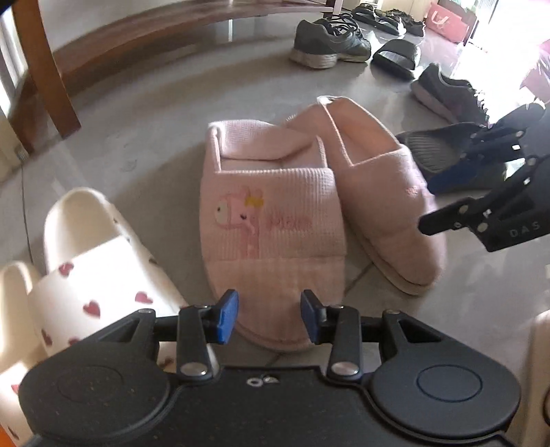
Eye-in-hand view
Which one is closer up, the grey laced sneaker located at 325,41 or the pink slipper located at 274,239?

Pretty sure it's the pink slipper.

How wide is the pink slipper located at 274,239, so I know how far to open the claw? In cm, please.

About 10 cm, judging by the image.

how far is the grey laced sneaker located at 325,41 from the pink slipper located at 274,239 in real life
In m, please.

I'd say 0.41 m.

